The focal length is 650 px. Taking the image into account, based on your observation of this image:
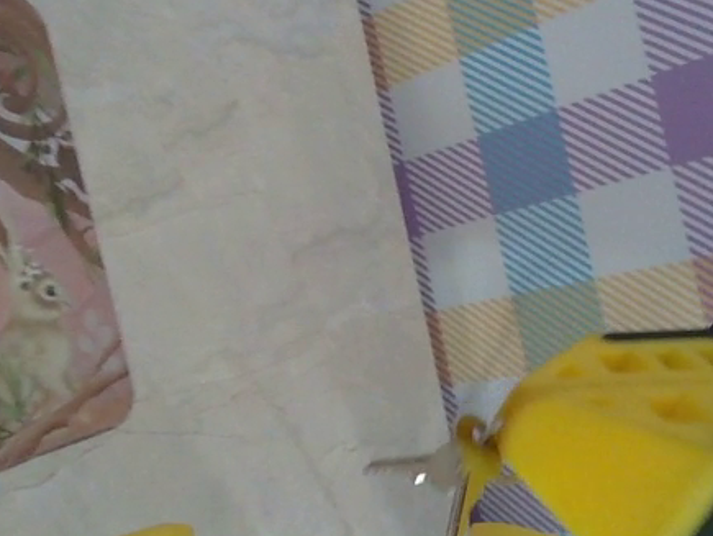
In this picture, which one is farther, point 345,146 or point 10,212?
point 345,146

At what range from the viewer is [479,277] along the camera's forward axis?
723mm

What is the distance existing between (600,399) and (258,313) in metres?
0.36

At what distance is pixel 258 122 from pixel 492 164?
297mm

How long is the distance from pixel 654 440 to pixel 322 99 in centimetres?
53.3

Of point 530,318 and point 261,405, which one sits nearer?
point 261,405

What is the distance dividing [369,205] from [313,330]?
17.1 cm

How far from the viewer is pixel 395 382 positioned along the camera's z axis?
1.989ft

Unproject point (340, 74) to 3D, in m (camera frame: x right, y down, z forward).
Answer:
(-0.017, -0.189, 0.647)

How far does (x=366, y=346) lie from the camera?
1.893 feet

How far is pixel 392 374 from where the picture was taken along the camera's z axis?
606 millimetres

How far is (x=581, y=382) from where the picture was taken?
0.13 m

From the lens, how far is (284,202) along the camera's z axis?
0.52 meters

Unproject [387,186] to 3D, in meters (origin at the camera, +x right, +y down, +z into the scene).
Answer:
(0.032, -0.084, 0.680)

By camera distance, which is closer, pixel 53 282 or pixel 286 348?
pixel 53 282

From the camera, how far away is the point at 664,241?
24.76 inches

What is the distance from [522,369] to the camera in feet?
2.31
